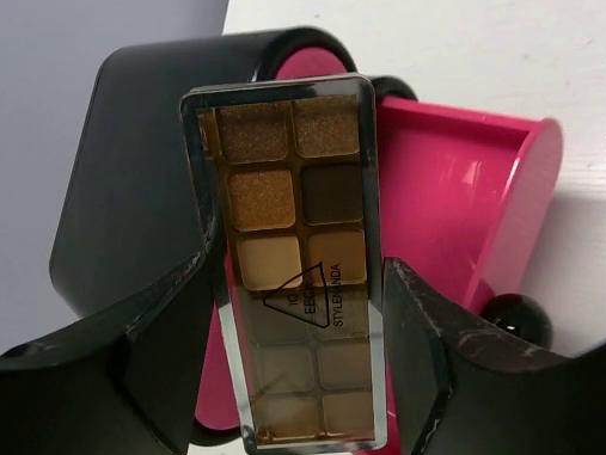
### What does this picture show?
A gripper with two dark fingers holds a clear-covered makeup palette above a black and pink container with an open pink compartment on a pale surface.

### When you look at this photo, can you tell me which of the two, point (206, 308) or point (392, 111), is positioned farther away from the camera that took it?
point (392, 111)

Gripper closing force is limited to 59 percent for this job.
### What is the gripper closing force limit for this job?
59 percent

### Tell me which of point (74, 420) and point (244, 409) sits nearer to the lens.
point (74, 420)

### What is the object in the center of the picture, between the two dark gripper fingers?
It is an eyeshadow palette with a clear cover and brown and gold shades.

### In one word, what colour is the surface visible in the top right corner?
White

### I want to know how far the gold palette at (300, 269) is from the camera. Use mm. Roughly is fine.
about 140 mm

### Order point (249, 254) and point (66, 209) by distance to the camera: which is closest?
point (249, 254)

